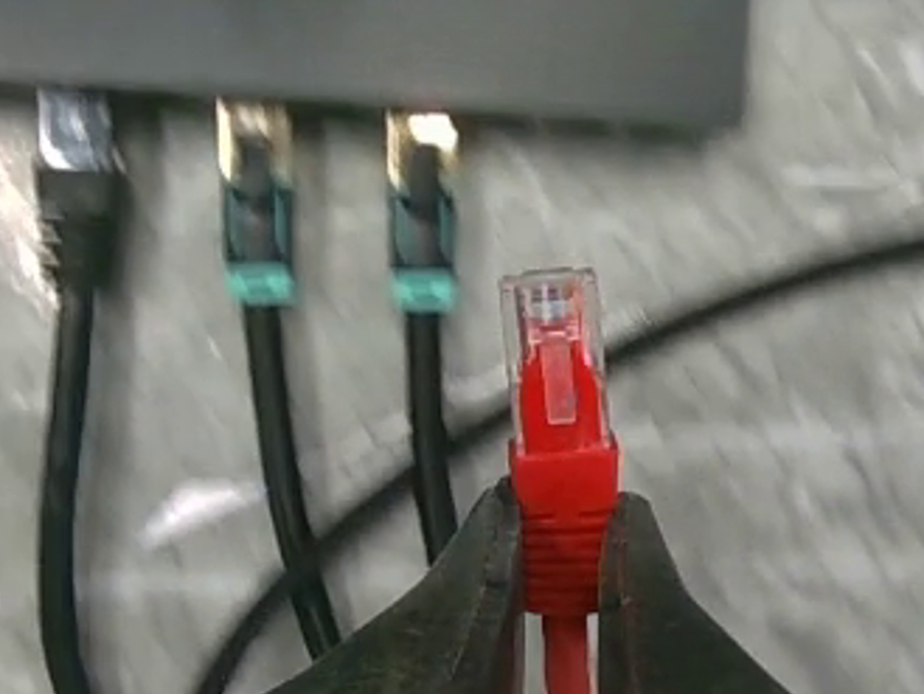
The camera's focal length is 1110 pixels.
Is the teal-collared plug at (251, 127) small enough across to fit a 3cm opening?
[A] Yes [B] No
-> A
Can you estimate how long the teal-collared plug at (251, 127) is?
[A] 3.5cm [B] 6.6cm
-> A
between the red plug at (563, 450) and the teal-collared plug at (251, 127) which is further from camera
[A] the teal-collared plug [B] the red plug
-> A
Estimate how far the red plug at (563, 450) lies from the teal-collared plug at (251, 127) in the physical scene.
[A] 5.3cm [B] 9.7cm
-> B
